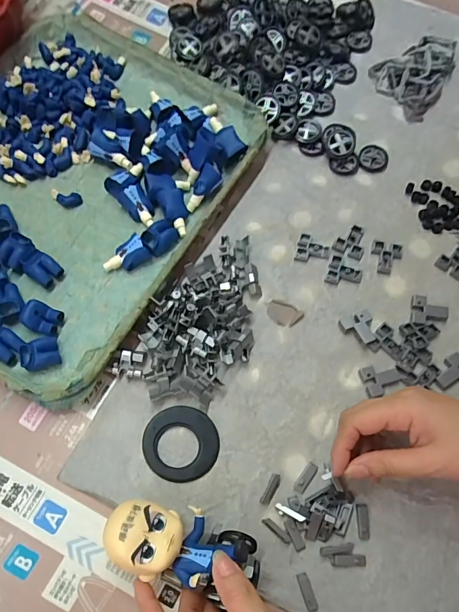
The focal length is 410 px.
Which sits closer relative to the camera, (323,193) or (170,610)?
(170,610)

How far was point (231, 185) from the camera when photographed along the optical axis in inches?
15.65

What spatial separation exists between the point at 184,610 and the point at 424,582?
0.178 metres

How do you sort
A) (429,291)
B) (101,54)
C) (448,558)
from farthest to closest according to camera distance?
(101,54)
(429,291)
(448,558)

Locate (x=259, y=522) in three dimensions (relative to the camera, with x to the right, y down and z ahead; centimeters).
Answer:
(2.3, 16.6, 28.4)

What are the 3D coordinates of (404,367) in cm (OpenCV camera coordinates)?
(14.5, 5.6, 34.5)

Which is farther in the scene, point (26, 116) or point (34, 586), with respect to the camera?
point (26, 116)

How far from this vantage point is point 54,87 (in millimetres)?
436

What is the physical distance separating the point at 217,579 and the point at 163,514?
5.8 centimetres

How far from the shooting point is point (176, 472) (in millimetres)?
295

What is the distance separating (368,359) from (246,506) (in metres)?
0.160

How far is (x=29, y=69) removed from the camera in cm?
45.0

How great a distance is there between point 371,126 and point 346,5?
14.9cm

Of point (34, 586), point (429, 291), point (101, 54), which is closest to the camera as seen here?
point (34, 586)

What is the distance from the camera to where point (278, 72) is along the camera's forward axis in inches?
18.29

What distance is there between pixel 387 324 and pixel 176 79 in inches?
12.25

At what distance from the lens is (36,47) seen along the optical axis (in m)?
0.467

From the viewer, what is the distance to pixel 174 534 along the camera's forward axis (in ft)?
0.779

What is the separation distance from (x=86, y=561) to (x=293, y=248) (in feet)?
1.027

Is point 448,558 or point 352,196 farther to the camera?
point 352,196

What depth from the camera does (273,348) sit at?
35.1 centimetres

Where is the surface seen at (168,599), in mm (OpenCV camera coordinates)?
(-44, 214, 255)

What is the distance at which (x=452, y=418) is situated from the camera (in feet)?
0.831
